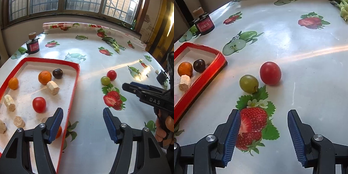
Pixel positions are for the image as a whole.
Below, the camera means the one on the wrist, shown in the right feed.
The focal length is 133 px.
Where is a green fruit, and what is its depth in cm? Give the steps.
Position in the image: (249, 83)
Edges: (239, 80), (258, 88)
Apparent size = sqrt((258 - 239)**2 + (88 - 80)**2) = 21 px
Physical size ~ 2.9 cm
Depth = focal length * physical size / apparent size = 133 * 2.9 / 21 = 18.4 cm
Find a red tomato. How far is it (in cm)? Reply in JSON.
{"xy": [270, 73], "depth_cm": 17.5}
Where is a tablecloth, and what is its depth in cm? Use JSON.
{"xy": [325, 42], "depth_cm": 22.1}
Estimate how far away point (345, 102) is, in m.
0.144
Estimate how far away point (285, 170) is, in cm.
11.6
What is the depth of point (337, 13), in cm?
27.8
